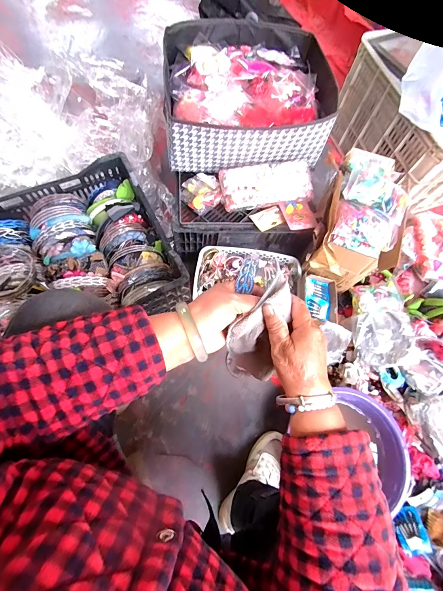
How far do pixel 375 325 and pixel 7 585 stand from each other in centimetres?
85.2

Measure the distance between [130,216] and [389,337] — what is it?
0.77 meters

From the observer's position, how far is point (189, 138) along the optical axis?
657mm

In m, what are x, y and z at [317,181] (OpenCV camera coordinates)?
(0.368, -0.438, 1.092)

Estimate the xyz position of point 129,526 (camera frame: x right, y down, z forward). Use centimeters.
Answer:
(-6.8, 17.1, 21.1)

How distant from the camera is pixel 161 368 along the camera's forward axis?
0.30 m

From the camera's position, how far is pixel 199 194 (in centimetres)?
72.6

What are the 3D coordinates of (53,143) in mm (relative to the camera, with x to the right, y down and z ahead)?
(-501, -452, 848)

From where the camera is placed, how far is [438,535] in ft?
2.18

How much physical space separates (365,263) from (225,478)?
635 mm

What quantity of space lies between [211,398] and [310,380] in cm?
53.2

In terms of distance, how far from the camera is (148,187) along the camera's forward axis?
0.94 meters

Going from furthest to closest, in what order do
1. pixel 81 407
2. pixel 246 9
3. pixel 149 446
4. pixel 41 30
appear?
pixel 41 30 > pixel 246 9 > pixel 149 446 > pixel 81 407

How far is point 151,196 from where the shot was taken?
0.95m

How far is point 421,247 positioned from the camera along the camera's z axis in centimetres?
89.6

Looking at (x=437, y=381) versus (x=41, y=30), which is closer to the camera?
(x=437, y=381)

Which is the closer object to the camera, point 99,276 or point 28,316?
point 28,316

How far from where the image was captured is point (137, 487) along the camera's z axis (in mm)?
262

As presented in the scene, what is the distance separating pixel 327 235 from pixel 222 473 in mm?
642

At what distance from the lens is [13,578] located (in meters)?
0.15

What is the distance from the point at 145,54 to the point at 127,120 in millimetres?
564

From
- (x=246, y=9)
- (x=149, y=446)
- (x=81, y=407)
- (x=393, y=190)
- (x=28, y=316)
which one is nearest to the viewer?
(x=81, y=407)

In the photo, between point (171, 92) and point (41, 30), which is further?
point (41, 30)
